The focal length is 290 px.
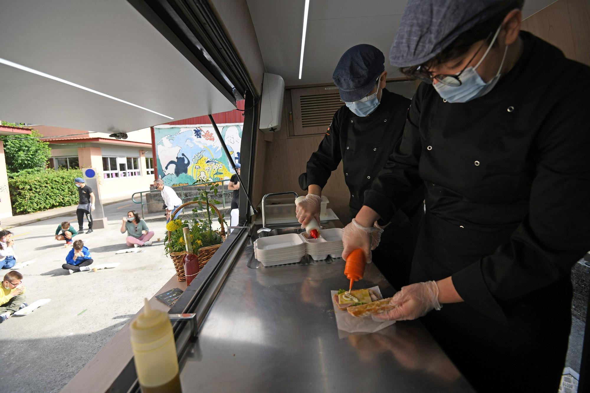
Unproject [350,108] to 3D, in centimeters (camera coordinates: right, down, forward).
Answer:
(35, -55, 182)

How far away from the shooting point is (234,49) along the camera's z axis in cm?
156

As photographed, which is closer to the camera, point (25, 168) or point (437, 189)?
point (437, 189)

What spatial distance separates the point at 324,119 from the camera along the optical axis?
3.75 metres

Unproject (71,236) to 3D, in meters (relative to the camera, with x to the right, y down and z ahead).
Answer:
(-5.49, 0.99, 7.12)

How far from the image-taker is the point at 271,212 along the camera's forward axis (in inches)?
115

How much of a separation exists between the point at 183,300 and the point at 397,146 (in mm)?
1273

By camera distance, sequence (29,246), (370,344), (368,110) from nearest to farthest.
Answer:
(370,344) → (368,110) → (29,246)

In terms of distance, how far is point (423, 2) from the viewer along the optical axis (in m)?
0.76

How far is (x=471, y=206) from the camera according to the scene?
3.34 ft

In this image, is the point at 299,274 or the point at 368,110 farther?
the point at 368,110

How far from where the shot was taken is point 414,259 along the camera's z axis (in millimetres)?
1370

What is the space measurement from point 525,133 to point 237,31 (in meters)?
1.36

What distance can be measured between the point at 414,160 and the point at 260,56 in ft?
6.01

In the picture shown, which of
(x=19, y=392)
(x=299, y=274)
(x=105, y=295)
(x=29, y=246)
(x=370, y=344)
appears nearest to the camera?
(x=370, y=344)

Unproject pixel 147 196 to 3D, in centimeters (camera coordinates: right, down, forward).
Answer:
(-582, 1, 1140)

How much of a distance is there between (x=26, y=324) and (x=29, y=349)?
622 millimetres

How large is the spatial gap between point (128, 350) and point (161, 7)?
1.41 metres

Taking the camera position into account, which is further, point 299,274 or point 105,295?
point 105,295

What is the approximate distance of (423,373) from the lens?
75cm

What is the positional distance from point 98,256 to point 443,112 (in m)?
7.55

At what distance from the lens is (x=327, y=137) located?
223 centimetres

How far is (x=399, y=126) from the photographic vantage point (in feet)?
6.00
